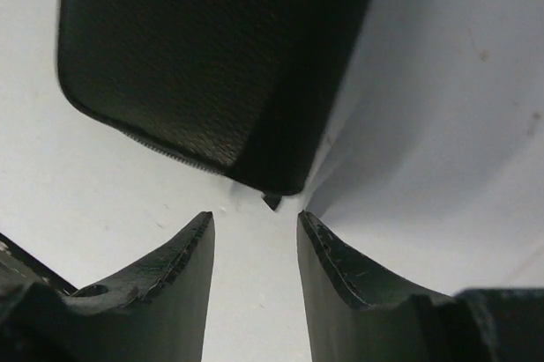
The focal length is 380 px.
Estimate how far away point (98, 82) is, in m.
0.137
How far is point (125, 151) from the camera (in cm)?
16.8
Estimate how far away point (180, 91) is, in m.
0.129
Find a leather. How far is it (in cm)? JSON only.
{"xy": [203, 50], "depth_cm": 12.3}
